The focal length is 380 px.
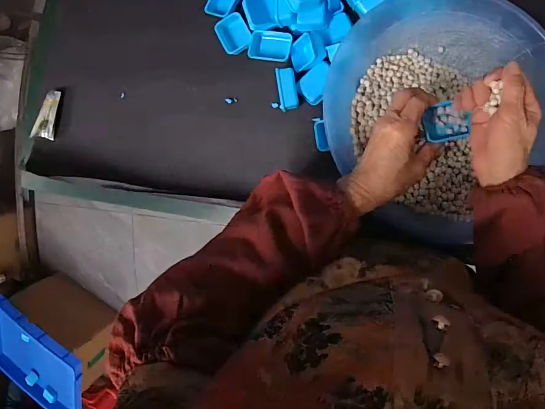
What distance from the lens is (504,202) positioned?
0.27 meters

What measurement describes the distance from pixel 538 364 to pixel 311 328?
144mm

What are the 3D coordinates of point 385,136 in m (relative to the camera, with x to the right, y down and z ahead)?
(0.099, -0.063, 0.328)

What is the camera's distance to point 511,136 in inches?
10.42

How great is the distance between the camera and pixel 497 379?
0.17 m

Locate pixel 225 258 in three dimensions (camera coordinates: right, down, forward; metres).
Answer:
(-0.040, 0.045, 0.317)

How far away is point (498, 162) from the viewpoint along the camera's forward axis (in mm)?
279

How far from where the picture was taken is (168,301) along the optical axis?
284mm

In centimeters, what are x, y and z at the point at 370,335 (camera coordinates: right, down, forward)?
(5.4, 7.3, 19.7)

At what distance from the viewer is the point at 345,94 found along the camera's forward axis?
43.3 cm

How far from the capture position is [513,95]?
264 mm

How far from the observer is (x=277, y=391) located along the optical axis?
176mm

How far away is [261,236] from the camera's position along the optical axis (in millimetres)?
329

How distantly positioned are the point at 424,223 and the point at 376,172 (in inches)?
5.36
